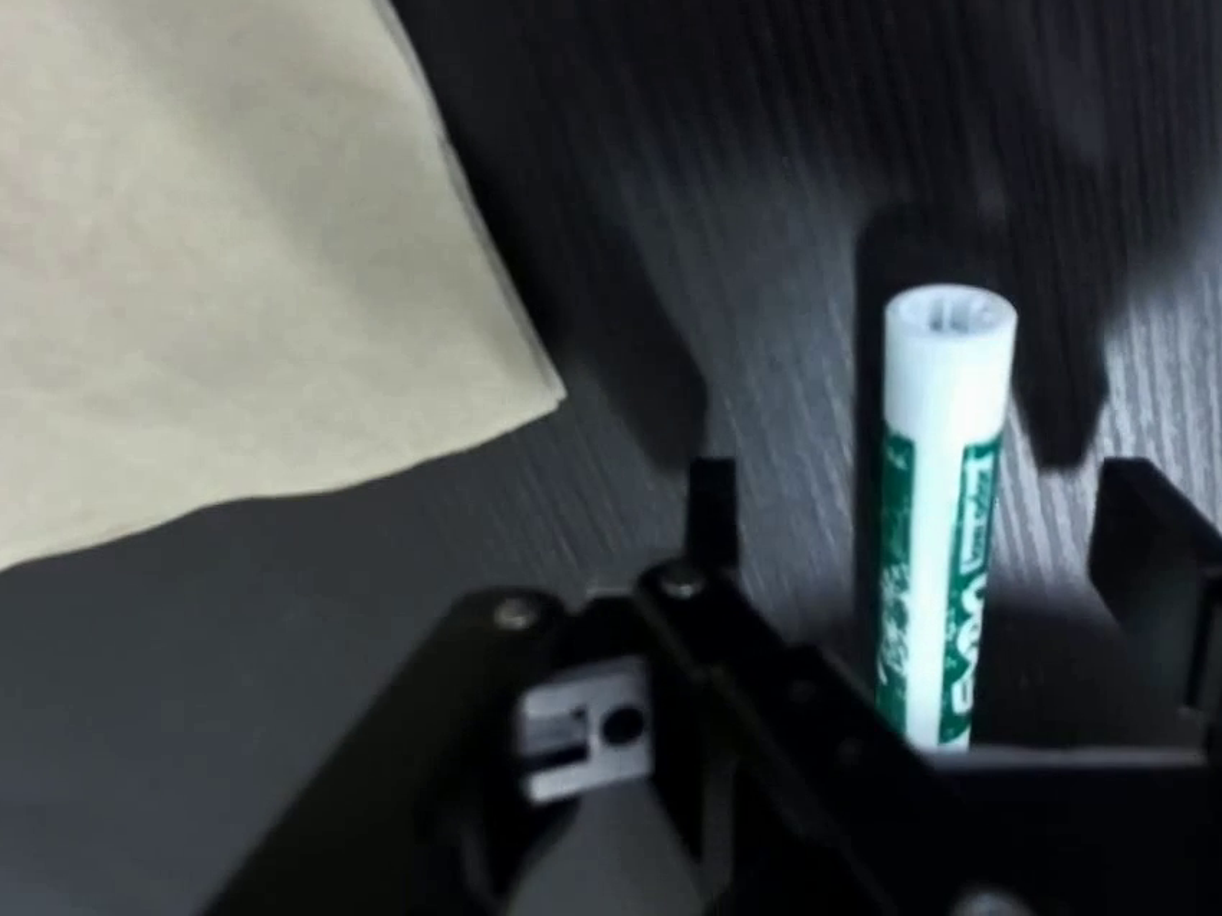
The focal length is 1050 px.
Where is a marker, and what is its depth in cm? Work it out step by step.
Location: (945, 498)
Edges: (876, 514), (992, 519)
Span in pixels = sqrt((992 - 876)^2 + (519 - 514)^2) = 116 px
Real span ≈ 1.7 cm
Depth = focal length * real span / span in pixels = 1050 * 1.7 / 116 = 15.4 cm
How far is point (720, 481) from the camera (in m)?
0.151
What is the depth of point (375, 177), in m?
0.144
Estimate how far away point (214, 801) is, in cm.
21.5
